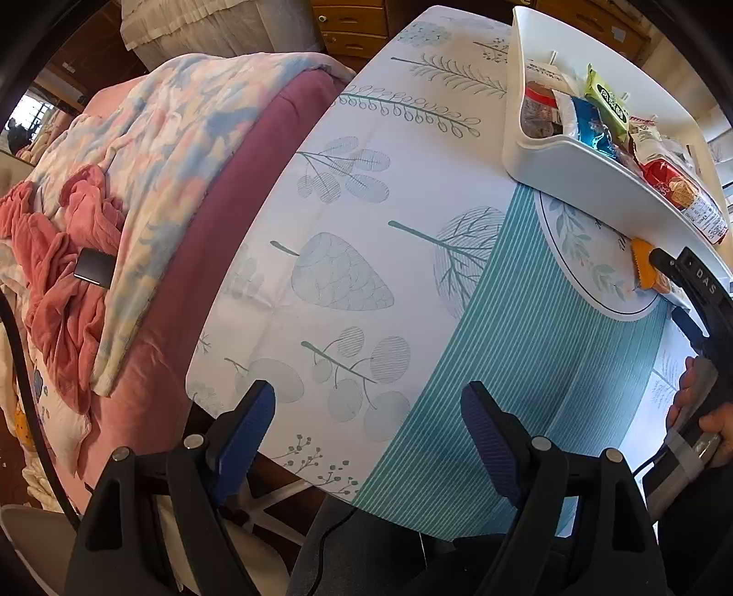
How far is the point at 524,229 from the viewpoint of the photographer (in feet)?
0.679

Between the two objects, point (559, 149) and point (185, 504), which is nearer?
point (185, 504)

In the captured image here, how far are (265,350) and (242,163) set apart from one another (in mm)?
399

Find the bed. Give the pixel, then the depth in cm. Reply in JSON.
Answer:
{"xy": [138, 184], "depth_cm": 43.2}

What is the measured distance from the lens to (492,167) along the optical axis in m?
0.214

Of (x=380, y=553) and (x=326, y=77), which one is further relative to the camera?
(x=326, y=77)

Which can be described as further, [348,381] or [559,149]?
[348,381]

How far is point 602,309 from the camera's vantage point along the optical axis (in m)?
0.190

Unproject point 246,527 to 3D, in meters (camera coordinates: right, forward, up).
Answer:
(-0.436, 0.750, -0.800)

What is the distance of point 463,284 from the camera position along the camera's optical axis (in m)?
0.212

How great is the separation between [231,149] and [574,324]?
55.9 centimetres

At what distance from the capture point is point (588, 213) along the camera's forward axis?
0.193m

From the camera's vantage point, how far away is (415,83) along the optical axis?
0.759 feet

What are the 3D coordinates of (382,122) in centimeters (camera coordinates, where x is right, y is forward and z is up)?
(1.8, 23.3, 18.5)

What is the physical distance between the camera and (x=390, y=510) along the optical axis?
207 millimetres

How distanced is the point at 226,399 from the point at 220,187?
38.9cm

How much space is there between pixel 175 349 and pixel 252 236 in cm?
42.1

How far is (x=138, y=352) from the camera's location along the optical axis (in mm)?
431
